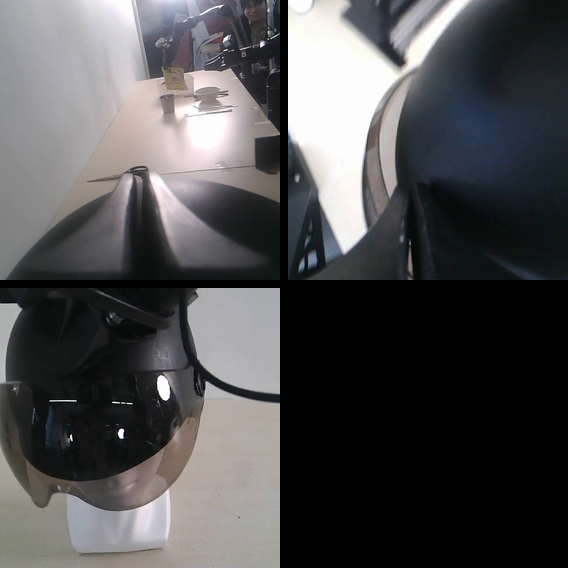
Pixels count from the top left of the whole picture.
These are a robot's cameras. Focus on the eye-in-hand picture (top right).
| deeper object, the spot at pixel (350, 145) vs the spot at pixel (292, 57) | The spot at pixel (292, 57). |
| deeper object, the spot at pixel (288, 179) vs the spot at pixel (412, 215) | The spot at pixel (288, 179). |
| deeper object, the spot at pixel (415, 238) vs the spot at pixel (359, 59) | The spot at pixel (359, 59). |
